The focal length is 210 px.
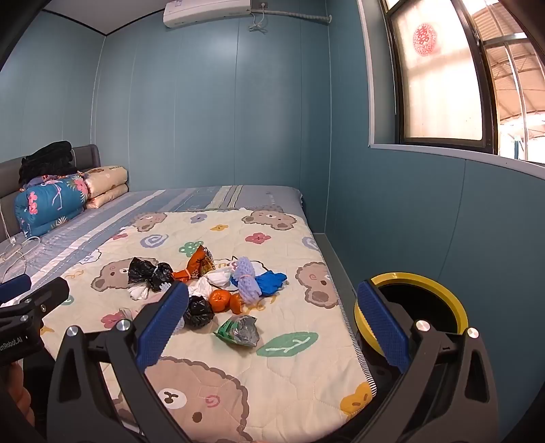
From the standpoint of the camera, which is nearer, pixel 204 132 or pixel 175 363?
pixel 175 363

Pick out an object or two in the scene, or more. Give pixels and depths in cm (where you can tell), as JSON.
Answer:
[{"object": "green wrapper", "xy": [238, 329], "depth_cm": 30.4}, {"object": "window", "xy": [439, 78]}]

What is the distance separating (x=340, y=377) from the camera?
23.0 cm

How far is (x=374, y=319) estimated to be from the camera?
3.55 inches

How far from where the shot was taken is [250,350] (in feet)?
0.98

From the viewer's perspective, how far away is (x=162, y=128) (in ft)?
5.56

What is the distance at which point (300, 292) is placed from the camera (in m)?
0.45

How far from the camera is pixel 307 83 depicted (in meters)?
1.57

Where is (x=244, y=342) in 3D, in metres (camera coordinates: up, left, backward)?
(-0.196, 0.047, -0.294)

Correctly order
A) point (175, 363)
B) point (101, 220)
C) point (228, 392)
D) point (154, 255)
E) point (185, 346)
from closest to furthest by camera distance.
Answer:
point (228, 392) → point (175, 363) → point (185, 346) → point (154, 255) → point (101, 220)

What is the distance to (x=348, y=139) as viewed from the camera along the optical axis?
132.3 centimetres

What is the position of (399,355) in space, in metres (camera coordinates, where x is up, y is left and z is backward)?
(-0.057, -0.053, -0.062)

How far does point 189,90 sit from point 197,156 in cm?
67.5

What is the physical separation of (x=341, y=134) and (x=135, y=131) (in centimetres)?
200.0

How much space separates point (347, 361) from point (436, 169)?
23.97 inches

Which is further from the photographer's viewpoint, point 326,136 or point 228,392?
point 326,136

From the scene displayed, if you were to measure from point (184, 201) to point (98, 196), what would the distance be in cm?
89.7

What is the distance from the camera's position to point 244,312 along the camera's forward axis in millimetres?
396
